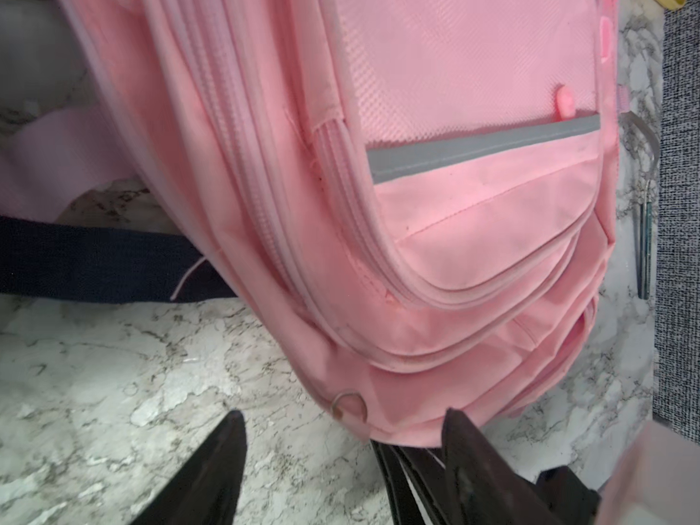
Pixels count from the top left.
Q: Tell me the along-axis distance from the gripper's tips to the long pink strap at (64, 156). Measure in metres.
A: The long pink strap at (64, 156): 0.045 metres.
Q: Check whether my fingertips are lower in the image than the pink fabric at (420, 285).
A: Yes.
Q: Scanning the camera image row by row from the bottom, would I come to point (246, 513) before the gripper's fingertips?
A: Yes.
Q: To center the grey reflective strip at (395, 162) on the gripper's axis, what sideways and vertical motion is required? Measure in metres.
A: The alignment correction needed for the grey reflective strip at (395, 162) in the end effector's frame is 0.021 metres right and 0.060 metres up.
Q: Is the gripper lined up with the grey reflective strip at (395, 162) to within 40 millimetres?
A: no
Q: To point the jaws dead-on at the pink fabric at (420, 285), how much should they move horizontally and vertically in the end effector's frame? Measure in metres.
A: The sideways and vertical offset from the gripper's axis to the pink fabric at (420, 285) is 0.031 metres right and 0.023 metres up.
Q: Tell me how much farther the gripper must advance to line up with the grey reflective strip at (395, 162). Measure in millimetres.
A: 48 millimetres.
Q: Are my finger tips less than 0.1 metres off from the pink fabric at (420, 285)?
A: yes
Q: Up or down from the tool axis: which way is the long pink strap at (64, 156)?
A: In the tool frame, pointing straight at the long pink strap at (64, 156) requires the gripper to move up.
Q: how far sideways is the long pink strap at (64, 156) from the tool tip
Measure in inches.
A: 3.6 inches left to line up with the long pink strap at (64, 156).
